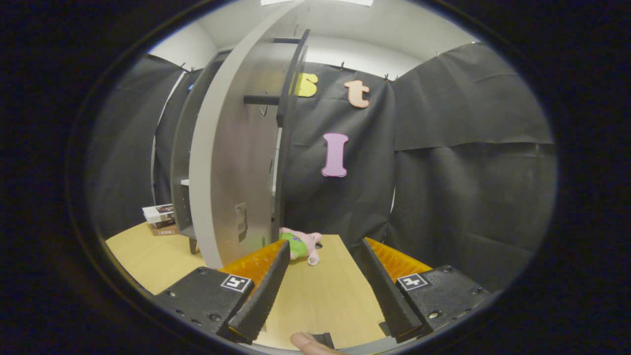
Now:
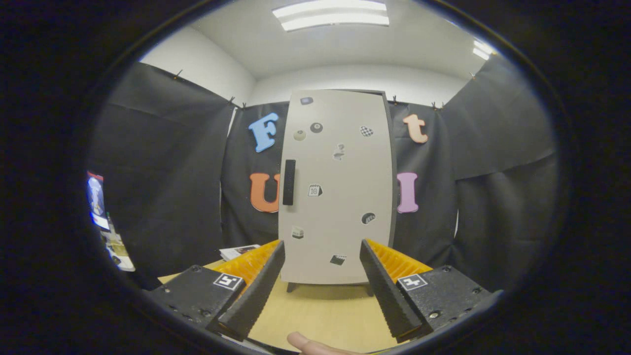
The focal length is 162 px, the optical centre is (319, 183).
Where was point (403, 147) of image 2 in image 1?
[338, 108]
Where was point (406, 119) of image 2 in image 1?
[349, 83]
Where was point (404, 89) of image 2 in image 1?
[358, 59]
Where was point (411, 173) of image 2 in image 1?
[341, 135]
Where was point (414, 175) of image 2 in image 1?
[344, 138]
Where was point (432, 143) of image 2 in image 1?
[374, 110]
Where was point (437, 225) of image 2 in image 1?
[367, 195]
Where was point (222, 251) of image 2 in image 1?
[143, 210]
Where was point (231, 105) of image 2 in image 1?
[181, 70]
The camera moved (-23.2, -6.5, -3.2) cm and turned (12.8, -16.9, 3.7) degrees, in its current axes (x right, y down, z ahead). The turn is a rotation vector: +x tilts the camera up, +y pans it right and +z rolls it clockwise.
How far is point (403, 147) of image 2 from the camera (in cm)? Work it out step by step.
Same point in image 1: (338, 108)
Lens distortion: too large to triangulate
Estimated depth ≈ 106.9 cm
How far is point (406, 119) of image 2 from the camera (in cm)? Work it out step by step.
Same point in image 1: (349, 83)
Lens distortion: too large to triangulate
Estimated depth ≈ 109.6 cm
